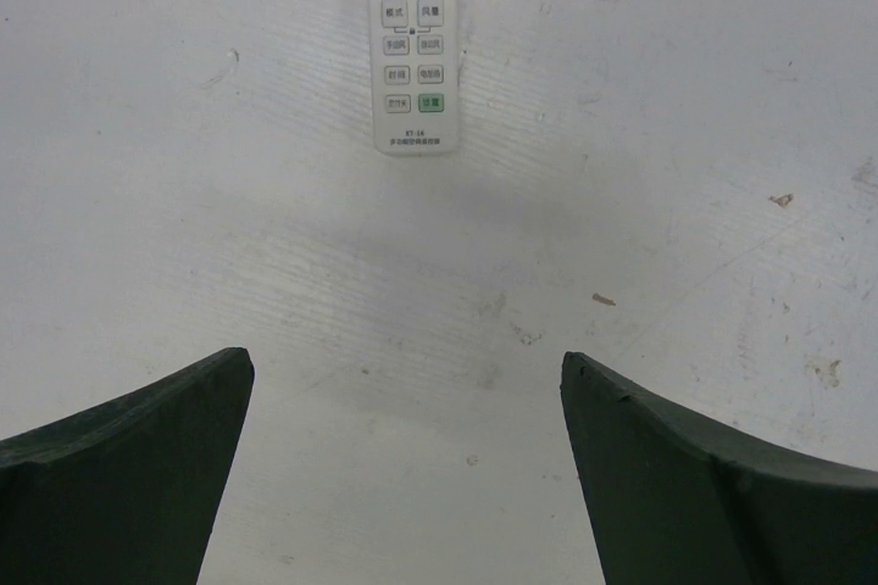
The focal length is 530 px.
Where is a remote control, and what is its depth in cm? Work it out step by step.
Pixel: (412, 24)
Edges: (372, 77), (457, 76)
Apparent size = √((457 − 372)² + (77 − 76)²) = 85 px
Actual size ≈ 3.5 cm
Distance = focal length × actual size ÷ apparent size = 530 × 3.5 ÷ 85 = 21.8 cm
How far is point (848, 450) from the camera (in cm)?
28.0
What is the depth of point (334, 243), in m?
0.25
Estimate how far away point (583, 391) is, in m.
0.13
